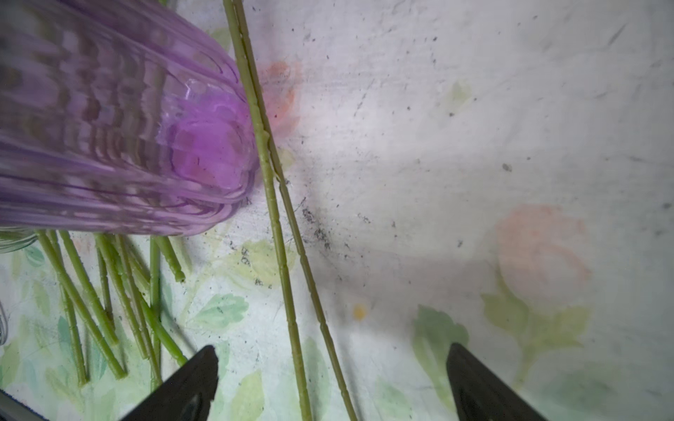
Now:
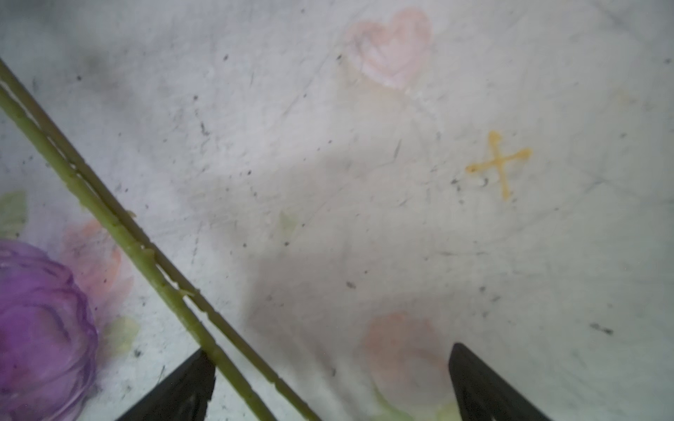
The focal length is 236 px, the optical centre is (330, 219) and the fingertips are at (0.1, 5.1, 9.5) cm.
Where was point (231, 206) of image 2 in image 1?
[406, 68]
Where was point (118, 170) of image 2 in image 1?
[311, 20]
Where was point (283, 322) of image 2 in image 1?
[424, 186]
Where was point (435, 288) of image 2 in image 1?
[605, 192]
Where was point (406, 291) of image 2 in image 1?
[568, 187]
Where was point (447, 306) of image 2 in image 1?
[612, 213]
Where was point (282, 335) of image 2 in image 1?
[419, 198]
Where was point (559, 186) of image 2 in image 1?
out of view
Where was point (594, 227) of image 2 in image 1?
out of view
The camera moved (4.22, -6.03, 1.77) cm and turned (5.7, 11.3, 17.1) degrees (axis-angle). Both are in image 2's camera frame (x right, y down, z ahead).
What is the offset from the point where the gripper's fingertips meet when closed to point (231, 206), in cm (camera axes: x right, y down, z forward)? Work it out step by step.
Same point in image 1: (406, 68)
Lens distortion: small, but non-square pixels can throw off triangulation
Estimated depth: about 11.8 cm
Right of the camera = (x - centre x) * depth / focal length = (231 - 330) * 11.8 / 236 = -5.0 cm
Down from the camera = (y - centre y) * depth / focal length = (206 - 219) * 11.8 / 236 = -0.7 cm
From the fingertips = (right, down, depth) - fingertips = (-5.0, -0.7, 11.8) - (0.1, 5.1, 9.5) = (-5.1, -5.8, 2.3) cm
Between the fingers? no
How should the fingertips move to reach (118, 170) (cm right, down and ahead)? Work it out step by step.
Same point in image 1: (311, 20)
Lens distortion: small, but non-square pixels can throw off triangulation
Estimated depth: about 12.4 cm
Right of the camera: about -11.2 cm
Down from the camera: about -2.4 cm
From the fingertips = (right, down, depth) - fingertips = (-11.2, -2.4, 12.4) - (0.1, 5.1, 9.5) = (-11.3, -7.5, 2.9) cm
Between the fingers? no
